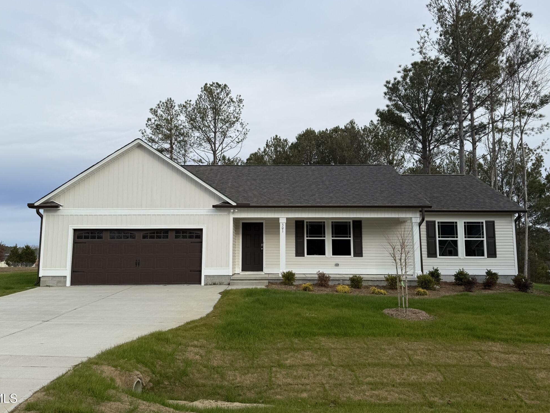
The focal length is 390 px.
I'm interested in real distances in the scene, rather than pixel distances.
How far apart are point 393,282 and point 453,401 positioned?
26.5 ft

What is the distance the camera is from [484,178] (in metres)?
30.8

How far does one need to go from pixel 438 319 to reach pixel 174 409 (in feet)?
21.9

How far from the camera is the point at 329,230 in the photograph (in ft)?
52.7

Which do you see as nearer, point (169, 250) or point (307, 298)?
point (307, 298)

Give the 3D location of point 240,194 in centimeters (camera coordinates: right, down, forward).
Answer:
(-141, -49, 1596)

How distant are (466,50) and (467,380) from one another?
22.2 meters

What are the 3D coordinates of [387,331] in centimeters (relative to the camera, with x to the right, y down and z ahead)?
(238, 265, 834)

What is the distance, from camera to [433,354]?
24.2 ft

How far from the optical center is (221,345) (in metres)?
7.55

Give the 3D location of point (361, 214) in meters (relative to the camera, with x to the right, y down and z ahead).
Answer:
(3.32, 0.29, 15.15)

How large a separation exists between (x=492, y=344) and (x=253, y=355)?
189 inches

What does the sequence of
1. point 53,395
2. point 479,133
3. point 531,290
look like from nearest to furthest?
point 53,395, point 531,290, point 479,133

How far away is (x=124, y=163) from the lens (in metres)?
15.1

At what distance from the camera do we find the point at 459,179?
19.4 m

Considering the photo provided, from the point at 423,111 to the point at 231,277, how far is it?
62.0 feet

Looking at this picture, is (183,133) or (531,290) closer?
(531,290)

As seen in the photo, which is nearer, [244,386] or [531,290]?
[244,386]

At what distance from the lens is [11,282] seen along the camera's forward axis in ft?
52.2

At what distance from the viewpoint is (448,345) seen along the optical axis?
7815mm

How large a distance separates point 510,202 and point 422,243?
4.10m

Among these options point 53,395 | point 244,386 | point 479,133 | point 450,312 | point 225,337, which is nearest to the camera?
point 53,395

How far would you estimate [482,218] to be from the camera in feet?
53.5
